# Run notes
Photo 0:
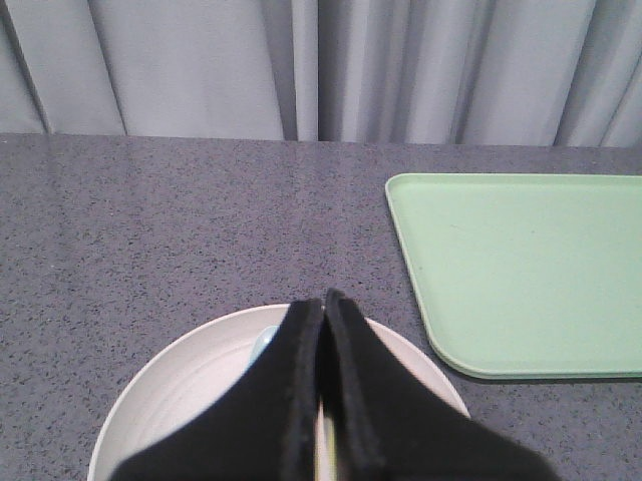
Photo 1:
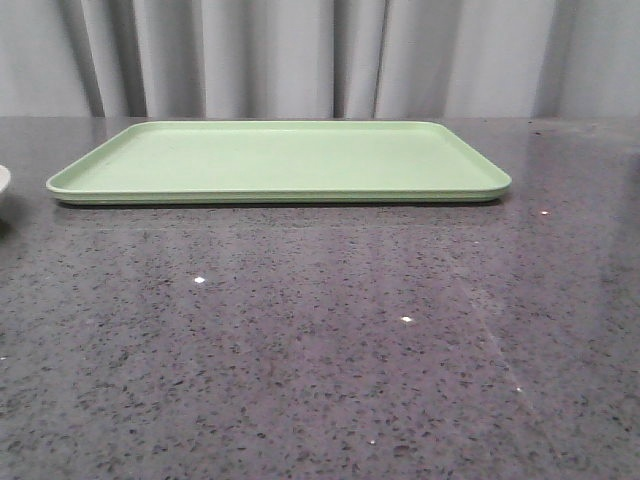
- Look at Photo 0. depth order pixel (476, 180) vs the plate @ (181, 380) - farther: Pixel (476, 180).
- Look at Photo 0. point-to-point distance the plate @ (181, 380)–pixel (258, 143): 36.5 centimetres.
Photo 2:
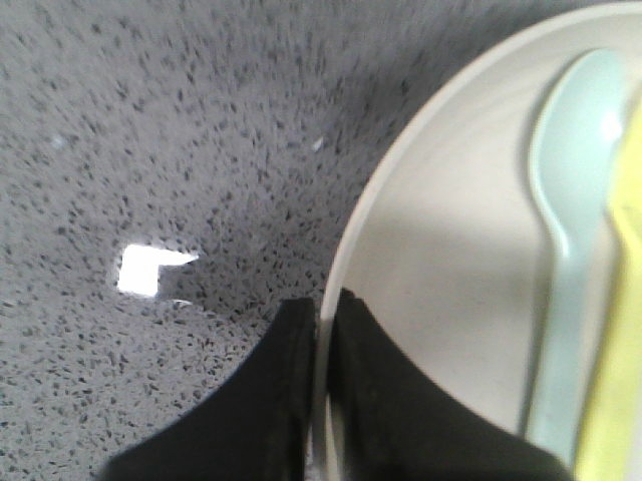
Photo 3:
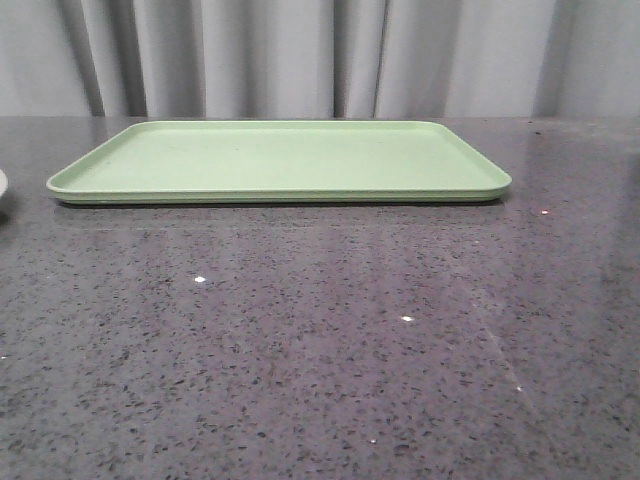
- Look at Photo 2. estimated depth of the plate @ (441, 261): 16.2 centimetres.
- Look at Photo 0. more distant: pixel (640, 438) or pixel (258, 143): Pixel (258, 143).
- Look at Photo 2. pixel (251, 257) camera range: 16.9 centimetres.
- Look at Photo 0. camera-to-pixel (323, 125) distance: 64.5 centimetres.
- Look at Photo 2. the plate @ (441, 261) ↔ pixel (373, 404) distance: 9.5 centimetres.
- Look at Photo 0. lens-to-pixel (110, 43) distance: 55.5 centimetres.
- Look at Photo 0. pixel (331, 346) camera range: 10.3 centimetres.
